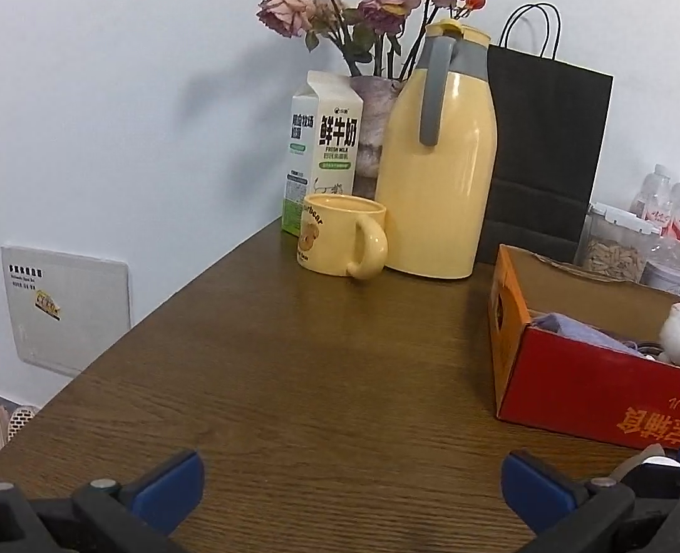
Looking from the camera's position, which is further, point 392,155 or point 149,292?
point 149,292

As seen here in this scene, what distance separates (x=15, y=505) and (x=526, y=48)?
0.837m

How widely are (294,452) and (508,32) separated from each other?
0.735 metres

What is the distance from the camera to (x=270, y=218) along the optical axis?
2.794 ft

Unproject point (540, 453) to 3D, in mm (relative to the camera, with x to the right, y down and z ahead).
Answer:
(129, 111, 265)

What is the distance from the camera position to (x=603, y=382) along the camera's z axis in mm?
263

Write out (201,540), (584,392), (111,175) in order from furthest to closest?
(111,175) > (584,392) > (201,540)

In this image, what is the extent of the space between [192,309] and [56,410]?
0.173 meters

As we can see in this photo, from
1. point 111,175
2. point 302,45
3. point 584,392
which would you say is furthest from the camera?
point 111,175

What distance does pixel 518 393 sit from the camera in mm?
284

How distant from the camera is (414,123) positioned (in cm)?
51.4

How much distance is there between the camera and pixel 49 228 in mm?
944

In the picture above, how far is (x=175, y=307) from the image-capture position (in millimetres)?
406

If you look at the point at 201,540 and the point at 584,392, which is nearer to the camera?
the point at 201,540

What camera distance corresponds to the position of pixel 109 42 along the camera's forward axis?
793mm

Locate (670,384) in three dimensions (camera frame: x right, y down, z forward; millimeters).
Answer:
(220, 64, 249)

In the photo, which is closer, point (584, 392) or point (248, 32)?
point (584, 392)

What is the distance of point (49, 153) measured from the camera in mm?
887

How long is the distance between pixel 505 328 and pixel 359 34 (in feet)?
1.643

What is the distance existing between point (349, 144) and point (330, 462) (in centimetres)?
48.3

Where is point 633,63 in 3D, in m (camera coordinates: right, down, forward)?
(0.504, -0.396, 0.643)

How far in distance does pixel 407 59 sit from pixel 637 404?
0.541 m

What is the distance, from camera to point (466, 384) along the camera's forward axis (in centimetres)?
33.8
